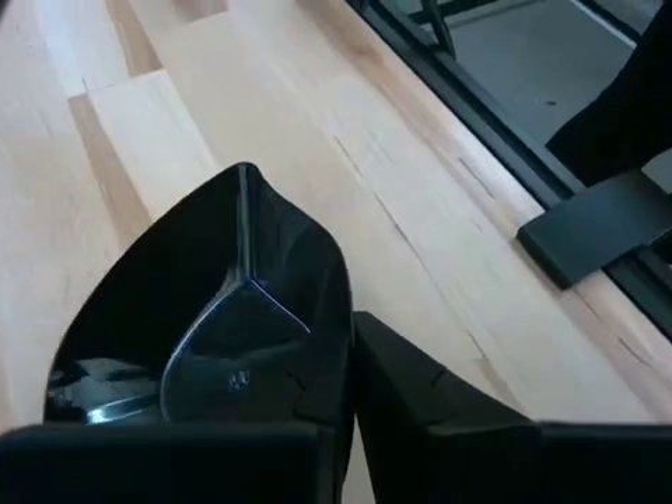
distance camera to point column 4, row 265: 15cm
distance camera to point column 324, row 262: 11cm
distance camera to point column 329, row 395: 7cm
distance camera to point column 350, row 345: 9cm
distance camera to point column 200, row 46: 21cm
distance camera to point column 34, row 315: 14cm
